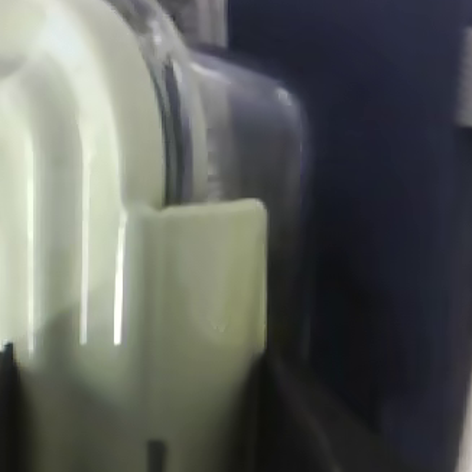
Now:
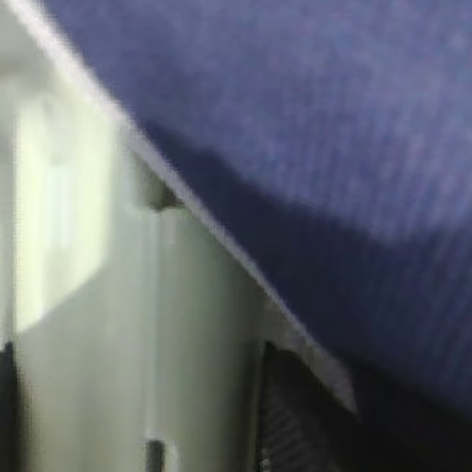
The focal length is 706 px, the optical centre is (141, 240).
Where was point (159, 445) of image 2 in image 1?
moved
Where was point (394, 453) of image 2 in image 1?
on the gripper
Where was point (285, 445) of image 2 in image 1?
on the gripper
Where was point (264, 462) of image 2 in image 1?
on the gripper
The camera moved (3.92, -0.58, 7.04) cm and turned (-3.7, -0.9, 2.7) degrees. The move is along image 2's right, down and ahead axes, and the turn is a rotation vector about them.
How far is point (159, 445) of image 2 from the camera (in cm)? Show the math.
Same point in image 1: it moved, so can't triangulate
Depth ≈ 10.4 cm
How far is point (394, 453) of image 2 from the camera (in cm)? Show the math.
Same point in image 1: it moves with the camera, so can't triangulate
Depth ≈ 8.4 cm
